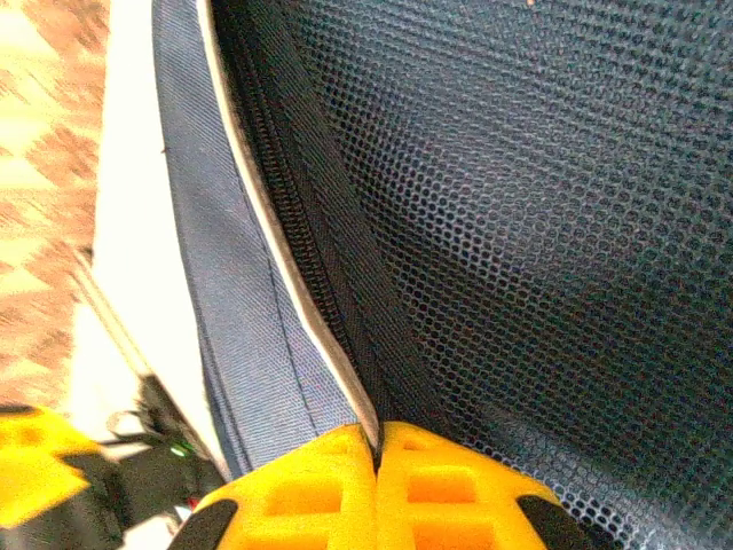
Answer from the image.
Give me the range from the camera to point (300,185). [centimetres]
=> Approximately 12.7 centimetres
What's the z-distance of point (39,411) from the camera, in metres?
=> Approximately 0.193 metres
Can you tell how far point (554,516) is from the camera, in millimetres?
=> Approximately 62 millimetres
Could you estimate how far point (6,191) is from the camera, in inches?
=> Approximately 18.5 inches
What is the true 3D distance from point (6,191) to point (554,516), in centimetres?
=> Approximately 59.3 centimetres
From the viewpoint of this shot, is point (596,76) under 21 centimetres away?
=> Yep
